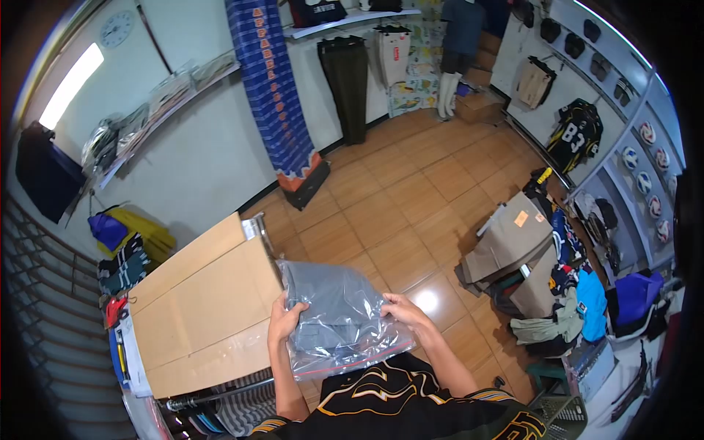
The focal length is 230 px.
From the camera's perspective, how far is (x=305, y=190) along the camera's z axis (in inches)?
69.11

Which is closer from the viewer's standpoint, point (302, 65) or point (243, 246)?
point (243, 246)

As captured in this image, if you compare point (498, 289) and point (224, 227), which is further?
point (498, 289)

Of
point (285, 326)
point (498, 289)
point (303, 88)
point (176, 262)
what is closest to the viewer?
point (285, 326)

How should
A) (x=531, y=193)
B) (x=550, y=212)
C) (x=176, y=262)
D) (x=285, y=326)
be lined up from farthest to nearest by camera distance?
(x=531, y=193) > (x=550, y=212) > (x=176, y=262) > (x=285, y=326)

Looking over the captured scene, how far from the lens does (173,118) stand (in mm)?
1037

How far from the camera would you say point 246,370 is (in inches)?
19.81

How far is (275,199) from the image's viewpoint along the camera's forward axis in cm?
195.0

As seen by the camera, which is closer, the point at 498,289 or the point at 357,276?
the point at 357,276

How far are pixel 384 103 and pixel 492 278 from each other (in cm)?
184.9

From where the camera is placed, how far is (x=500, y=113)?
1.937m

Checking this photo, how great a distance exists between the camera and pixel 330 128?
6.197ft

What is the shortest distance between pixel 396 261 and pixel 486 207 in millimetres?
909

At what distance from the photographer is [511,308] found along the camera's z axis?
3.802 ft

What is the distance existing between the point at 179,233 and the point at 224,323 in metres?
1.785

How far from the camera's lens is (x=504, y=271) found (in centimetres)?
108.4

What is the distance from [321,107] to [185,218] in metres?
1.605

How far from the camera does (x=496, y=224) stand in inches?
43.10

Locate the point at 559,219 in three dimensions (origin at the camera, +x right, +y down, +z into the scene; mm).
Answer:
(1360, -41, 965)

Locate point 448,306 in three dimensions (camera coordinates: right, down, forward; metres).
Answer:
(0.720, 0.581, 1.429)

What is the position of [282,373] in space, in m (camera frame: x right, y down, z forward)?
(-0.141, 0.319, 0.396)

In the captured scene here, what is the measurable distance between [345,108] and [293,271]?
1.457m

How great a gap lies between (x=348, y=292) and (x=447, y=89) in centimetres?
226.5
